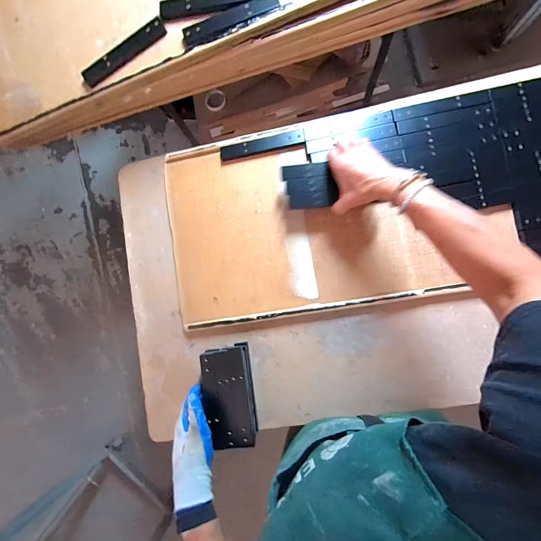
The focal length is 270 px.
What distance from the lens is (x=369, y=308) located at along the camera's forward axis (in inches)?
22.15

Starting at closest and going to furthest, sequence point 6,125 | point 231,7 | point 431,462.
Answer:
point 431,462 < point 231,7 < point 6,125

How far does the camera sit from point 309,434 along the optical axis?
48.5 cm

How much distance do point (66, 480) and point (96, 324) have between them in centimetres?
82.6

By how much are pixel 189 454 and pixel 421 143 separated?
0.740 meters

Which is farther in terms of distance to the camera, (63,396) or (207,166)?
(63,396)

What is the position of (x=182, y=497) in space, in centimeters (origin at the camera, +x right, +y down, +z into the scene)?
(-14.3, 36.7, 44.3)

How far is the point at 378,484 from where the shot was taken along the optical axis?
0.225 meters

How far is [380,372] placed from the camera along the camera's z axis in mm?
571

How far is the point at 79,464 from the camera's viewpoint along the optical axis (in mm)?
1504

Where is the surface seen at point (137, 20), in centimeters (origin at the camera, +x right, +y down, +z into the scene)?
(-25.6, -48.3, 53.0)

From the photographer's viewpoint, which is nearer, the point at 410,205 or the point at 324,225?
the point at 410,205

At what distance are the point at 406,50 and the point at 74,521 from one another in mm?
3166

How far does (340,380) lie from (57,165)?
201.8 centimetres

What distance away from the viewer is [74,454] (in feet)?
4.994

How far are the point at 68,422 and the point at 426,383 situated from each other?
1.937 metres

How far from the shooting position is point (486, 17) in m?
1.143

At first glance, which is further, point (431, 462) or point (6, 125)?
point (6, 125)

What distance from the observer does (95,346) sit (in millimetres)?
1609

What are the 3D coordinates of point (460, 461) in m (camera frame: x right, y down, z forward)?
(0.134, 0.135, 0.193)

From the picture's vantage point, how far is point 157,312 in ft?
2.058

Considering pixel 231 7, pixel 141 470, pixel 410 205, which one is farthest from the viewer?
pixel 141 470

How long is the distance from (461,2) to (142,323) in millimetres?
961
